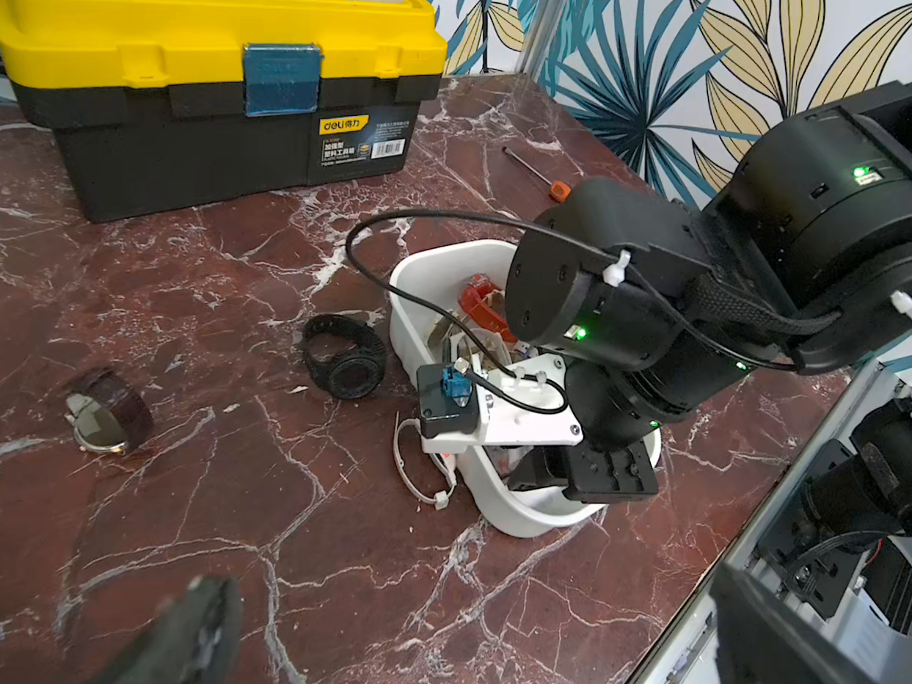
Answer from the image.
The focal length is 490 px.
- the brown-strapped watch at pixel (106,409) L/R: left
- tool tip to the brown-strapped watch at pixel (106,409) along axis (cm): 17.2
- the black watch at pixel (345,364) sideways distance from gripper (cm; use signs: + is left): 9.9
- the black watch at pixel (345,364) distance along gripper axis (cm): 25.9
